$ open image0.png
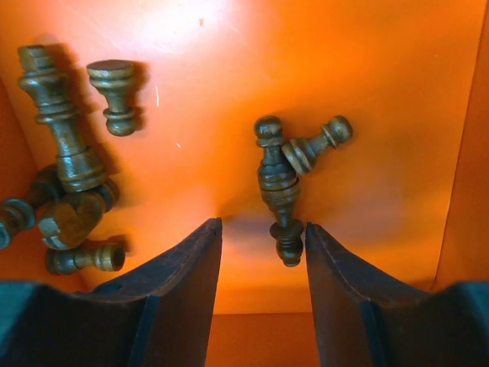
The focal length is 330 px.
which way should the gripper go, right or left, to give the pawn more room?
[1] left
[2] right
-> 2
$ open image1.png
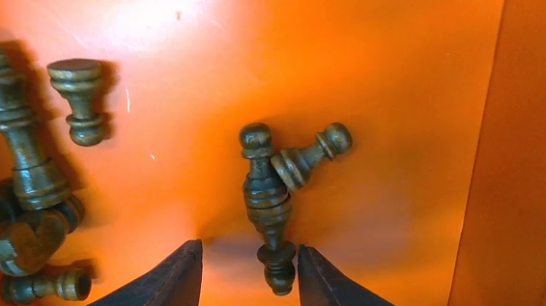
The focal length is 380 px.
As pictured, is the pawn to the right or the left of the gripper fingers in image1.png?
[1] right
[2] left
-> 2
